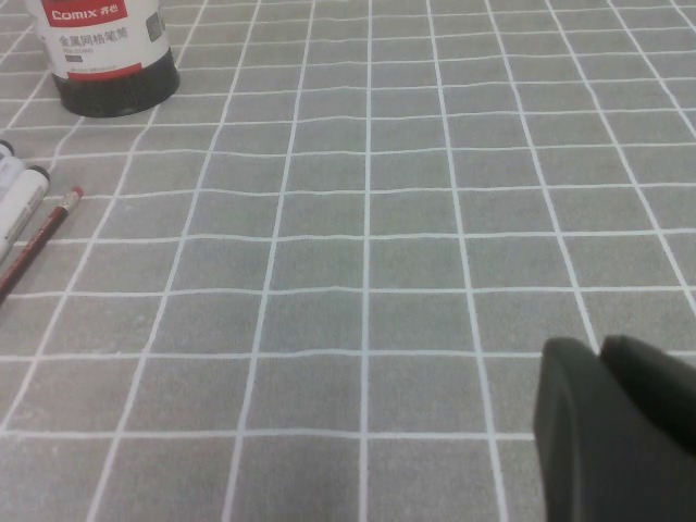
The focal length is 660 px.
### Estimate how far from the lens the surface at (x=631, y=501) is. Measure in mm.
It's 72 millimeters away.

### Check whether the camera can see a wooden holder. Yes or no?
No.

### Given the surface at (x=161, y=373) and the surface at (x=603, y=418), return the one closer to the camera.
The surface at (x=603, y=418), by the look of it.

